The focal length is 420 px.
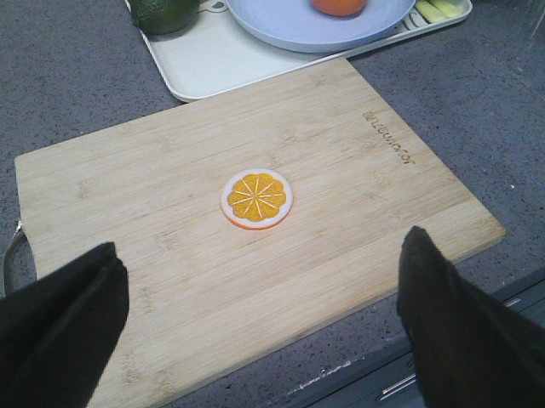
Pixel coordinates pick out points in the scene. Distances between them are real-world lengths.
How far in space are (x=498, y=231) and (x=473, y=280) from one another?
1.71 inches

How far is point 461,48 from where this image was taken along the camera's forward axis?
1.536 feet

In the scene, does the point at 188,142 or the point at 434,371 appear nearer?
the point at 434,371

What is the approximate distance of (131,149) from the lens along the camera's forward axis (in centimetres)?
36.8

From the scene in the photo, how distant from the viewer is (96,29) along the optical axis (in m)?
0.509

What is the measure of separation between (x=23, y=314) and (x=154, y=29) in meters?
0.461

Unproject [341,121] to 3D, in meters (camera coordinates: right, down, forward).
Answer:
(0.063, -0.058, 0.385)

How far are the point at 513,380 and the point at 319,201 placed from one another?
0.265m

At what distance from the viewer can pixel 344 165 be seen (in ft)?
1.161

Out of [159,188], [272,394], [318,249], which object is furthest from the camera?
[159,188]

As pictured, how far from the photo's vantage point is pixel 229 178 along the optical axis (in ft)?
1.139

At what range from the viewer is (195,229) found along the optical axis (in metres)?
0.318

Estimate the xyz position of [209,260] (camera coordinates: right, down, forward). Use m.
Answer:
(-0.046, 0.055, 0.302)

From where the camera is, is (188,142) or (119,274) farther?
(188,142)

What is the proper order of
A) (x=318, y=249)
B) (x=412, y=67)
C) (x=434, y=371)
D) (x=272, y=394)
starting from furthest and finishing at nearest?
(x=412, y=67)
(x=318, y=249)
(x=272, y=394)
(x=434, y=371)

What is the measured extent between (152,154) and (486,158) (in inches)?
11.55

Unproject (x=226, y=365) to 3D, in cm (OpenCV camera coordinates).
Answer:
(-2.9, 11.2, 26.2)

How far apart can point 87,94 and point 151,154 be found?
13.1 centimetres

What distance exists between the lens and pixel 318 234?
31.5 centimetres

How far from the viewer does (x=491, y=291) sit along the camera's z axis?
0.295 metres

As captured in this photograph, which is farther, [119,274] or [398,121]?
[398,121]

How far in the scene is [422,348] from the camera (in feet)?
0.305

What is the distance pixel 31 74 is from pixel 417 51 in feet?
1.390
